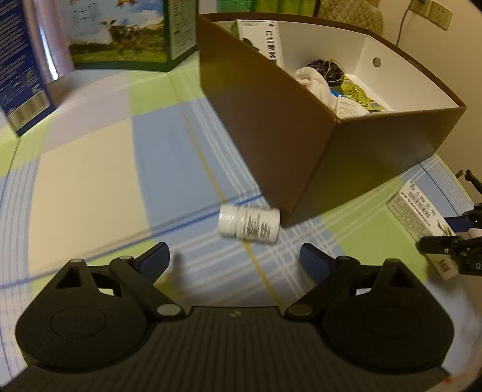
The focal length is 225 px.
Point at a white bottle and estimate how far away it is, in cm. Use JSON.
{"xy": [248, 222], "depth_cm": 17.0}
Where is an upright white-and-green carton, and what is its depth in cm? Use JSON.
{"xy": [265, 42], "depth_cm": 23.7}
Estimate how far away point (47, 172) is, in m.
0.21
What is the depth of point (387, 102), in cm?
34.5
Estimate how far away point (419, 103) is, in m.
0.27
